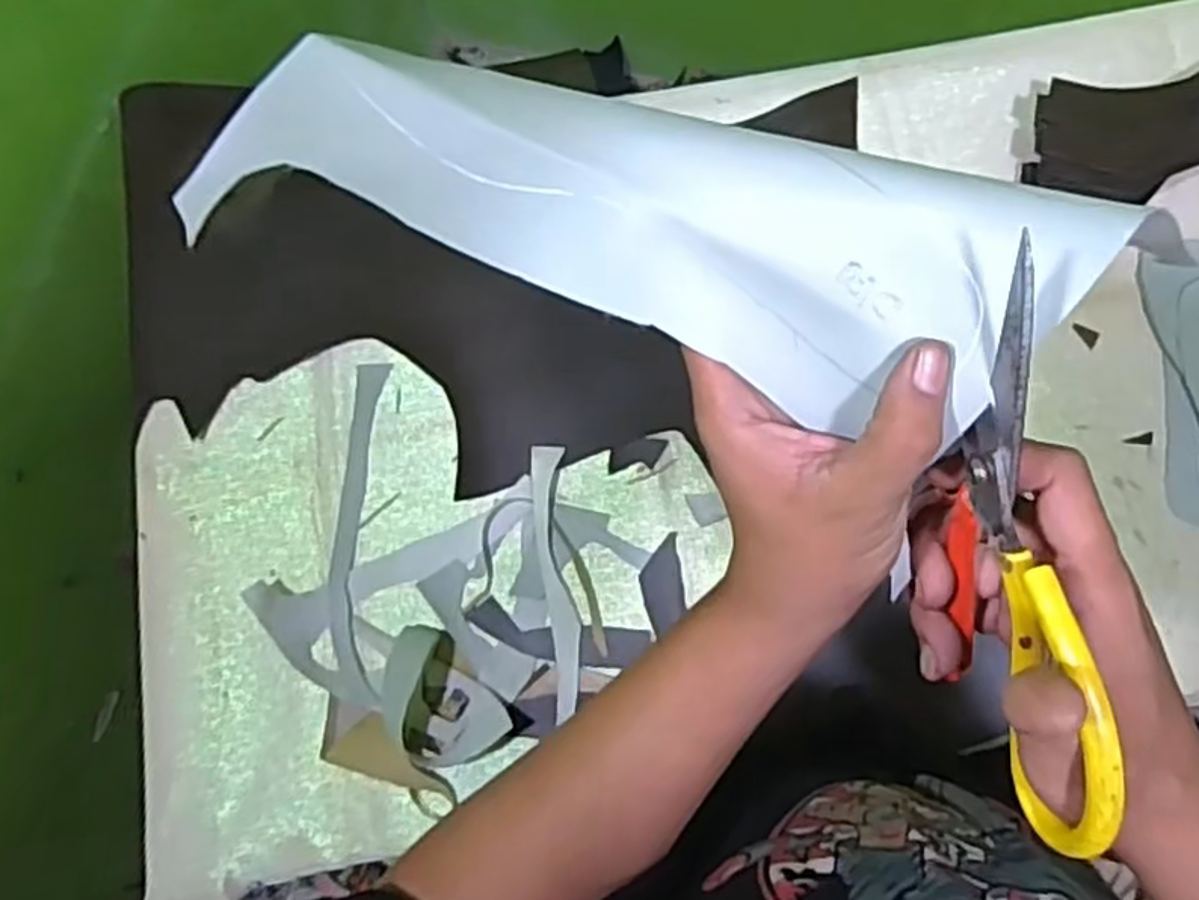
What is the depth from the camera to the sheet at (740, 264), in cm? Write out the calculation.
Edges: (204, 149), (1053, 328)
Real size parallel to the image plane ≈ 30.0 cm
Apparent size = √((1053 - 204)² + (328 - 149)²) = 868 px
Focal length ≈ 950 px
Distance from the camera = focal length · real size / apparent size = 950 · 30.0 / 868 = 32.8 cm
